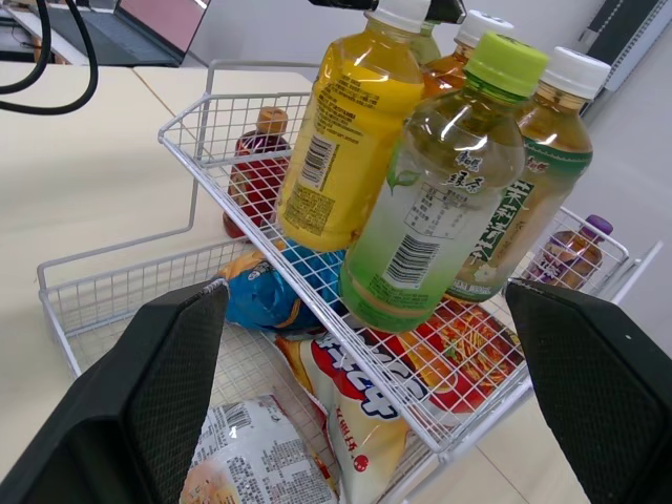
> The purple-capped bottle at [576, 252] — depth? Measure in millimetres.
Depth: 470 mm.
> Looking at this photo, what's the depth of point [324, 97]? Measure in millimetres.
Maybe 223 mm.
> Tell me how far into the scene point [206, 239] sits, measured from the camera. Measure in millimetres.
446 mm from the camera.
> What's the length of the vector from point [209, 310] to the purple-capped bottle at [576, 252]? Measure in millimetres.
approx 488 mm
